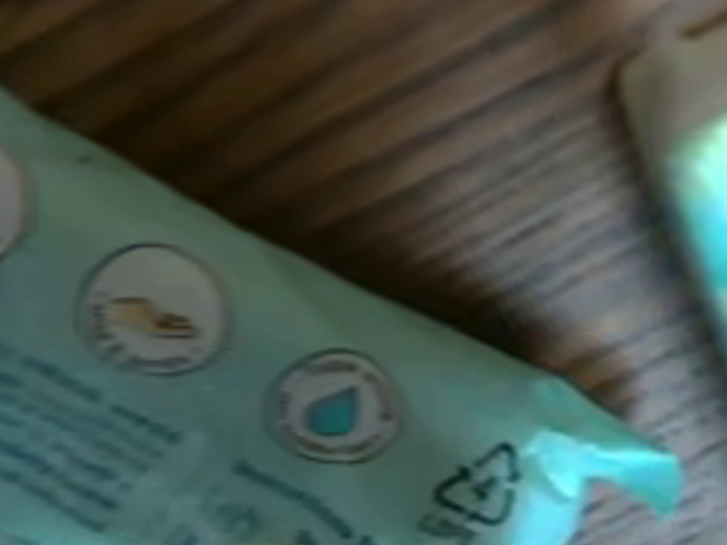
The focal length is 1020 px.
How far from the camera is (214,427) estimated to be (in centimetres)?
9.6

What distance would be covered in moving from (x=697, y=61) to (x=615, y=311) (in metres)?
0.034

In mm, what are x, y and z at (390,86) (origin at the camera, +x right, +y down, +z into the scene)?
(3, -19, 107)

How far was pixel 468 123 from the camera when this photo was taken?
0.108 meters

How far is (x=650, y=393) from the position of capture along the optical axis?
0.393 ft

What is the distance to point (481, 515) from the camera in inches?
3.98

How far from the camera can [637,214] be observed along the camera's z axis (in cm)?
11.2

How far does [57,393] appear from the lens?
0.095 m

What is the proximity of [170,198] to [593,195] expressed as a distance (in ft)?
0.151

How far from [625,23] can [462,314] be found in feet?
0.121

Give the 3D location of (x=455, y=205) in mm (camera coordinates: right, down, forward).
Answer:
(10, -7, 112)

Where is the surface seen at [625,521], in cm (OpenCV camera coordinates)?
(3.3, 3.2, 12.7)

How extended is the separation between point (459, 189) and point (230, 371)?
1.33 inches

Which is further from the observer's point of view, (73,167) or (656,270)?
(656,270)

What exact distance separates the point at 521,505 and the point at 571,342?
0.023 m

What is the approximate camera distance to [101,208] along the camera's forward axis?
8.9 cm

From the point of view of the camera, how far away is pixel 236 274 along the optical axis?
0.303 ft

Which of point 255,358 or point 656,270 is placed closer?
point 255,358

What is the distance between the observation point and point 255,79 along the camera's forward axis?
108 mm

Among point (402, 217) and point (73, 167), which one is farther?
point (402, 217)
